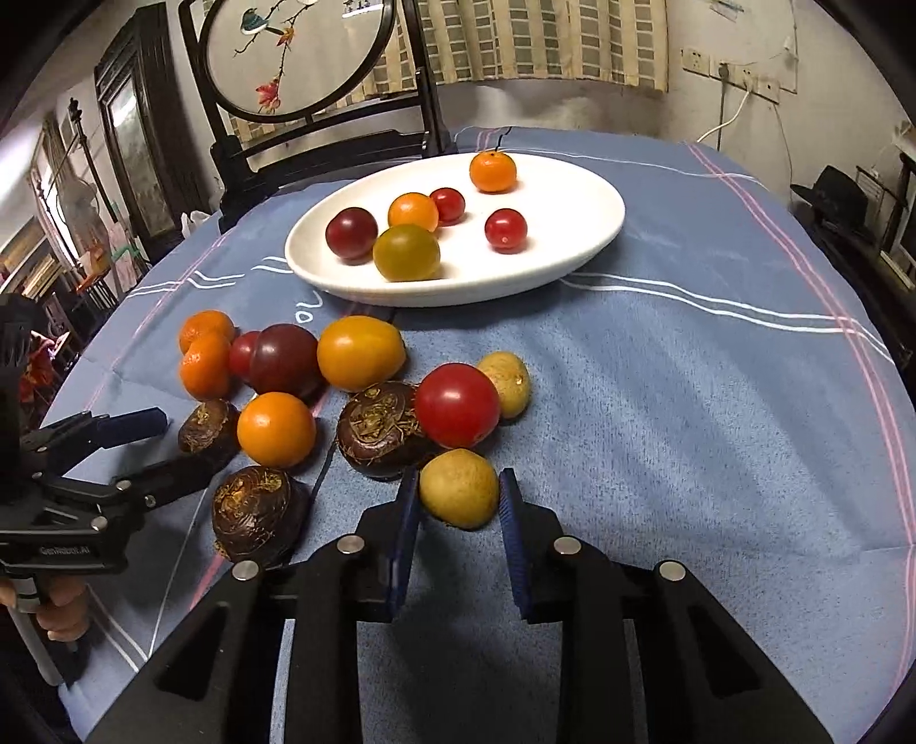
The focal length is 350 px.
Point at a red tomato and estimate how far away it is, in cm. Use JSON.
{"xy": [455, 404], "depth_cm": 11.6}
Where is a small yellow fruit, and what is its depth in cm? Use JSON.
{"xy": [458, 487], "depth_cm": 11.0}
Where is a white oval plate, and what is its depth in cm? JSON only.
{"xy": [578, 188], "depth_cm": 25.5}
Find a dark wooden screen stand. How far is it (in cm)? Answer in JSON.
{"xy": [320, 149], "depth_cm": 38.2}
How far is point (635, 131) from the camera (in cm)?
74.0
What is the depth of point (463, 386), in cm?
11.8
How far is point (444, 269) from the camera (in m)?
0.222
